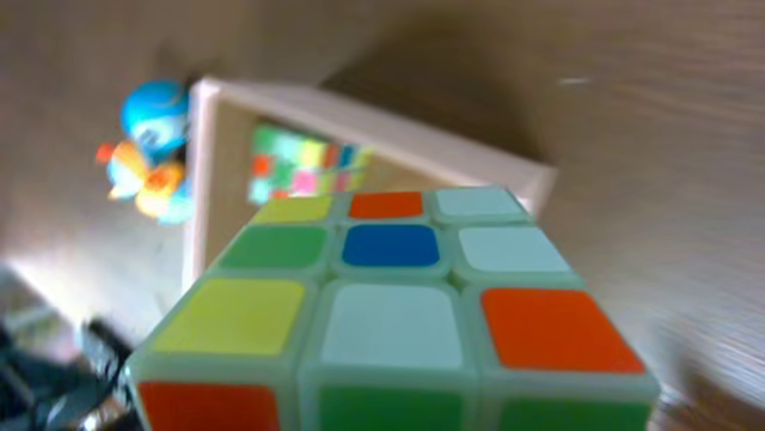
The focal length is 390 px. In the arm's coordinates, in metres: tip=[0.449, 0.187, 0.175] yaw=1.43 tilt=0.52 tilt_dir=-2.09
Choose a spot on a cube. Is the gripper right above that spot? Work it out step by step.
Cube: at (567, 378)
Where the gripper would land: (513, 209)
Error right in the image ~ 0.040 m
Error up in the image ~ 0.028 m, after correcting for the viewing angle (in raw pixels, the point is below the landing spot)
Image right, in the arm's axes = (cos(yaw), sin(yaw)) = (cos(1.43), sin(1.43)) = (0.140, 0.990)
Image up, in the arm's axes = (-sin(yaw), cos(yaw)) = (-0.990, 0.140)
Move = error right * image right + error up * image up = 0.040 * (0.140, 0.990) + 0.028 * (-0.990, 0.140) = (-0.022, 0.044) m
Goal = tip + move = (0.449, 0.187) + (-0.022, 0.044) = (0.427, 0.231) m
Length of the move = sqrt((-0.022)**2 + 0.044**2) = 0.049 m
Lined up (within 0.02 m)? 0.049 >= 0.02, so no
